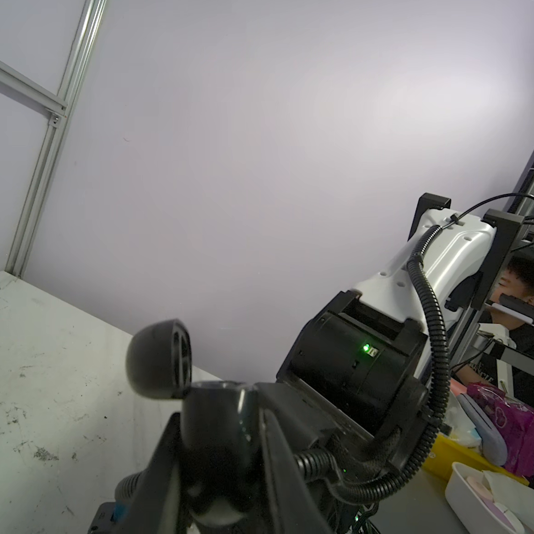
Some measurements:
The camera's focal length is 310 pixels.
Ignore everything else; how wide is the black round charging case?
2.0 centimetres
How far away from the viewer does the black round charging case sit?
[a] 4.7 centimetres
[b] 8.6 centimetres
[b] 8.6 centimetres
